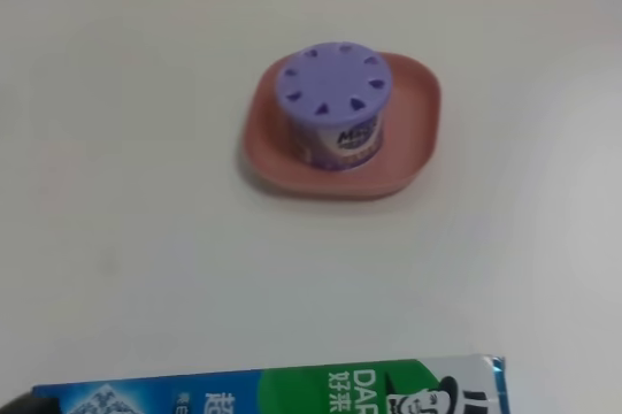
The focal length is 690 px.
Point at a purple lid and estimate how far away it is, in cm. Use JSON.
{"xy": [331, 84], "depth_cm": 45.7}
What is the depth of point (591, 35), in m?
0.575
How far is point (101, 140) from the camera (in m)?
0.525
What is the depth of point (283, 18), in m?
0.606
